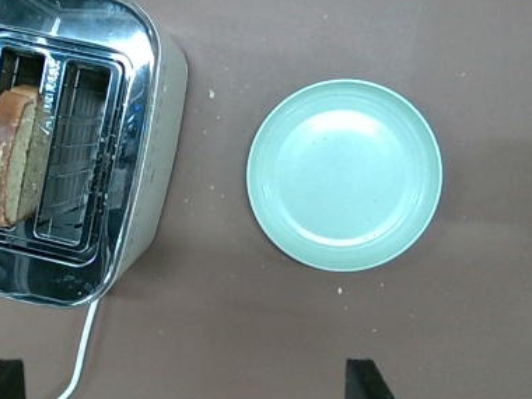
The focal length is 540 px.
Operator: Is the green plate near (346, 156) less than 70 centimeters from the gripper's fingertips? Answer yes or no.
Robot: yes
